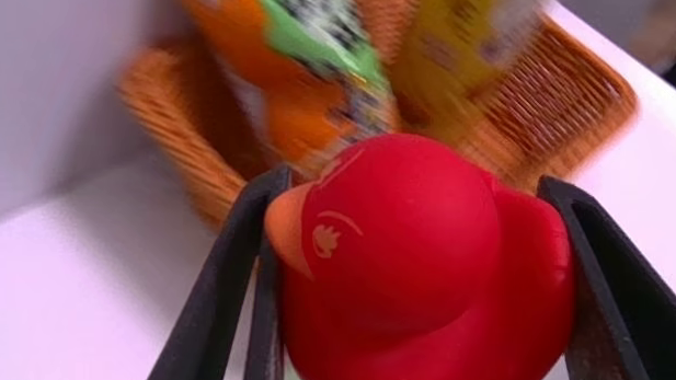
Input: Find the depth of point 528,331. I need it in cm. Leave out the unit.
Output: 11.1
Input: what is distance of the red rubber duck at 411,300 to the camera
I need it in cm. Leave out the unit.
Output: 10.2
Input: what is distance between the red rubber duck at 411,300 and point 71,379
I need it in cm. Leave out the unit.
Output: 28.5
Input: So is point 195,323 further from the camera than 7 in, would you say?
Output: no
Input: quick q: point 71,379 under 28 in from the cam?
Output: yes
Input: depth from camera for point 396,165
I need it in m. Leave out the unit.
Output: 0.106
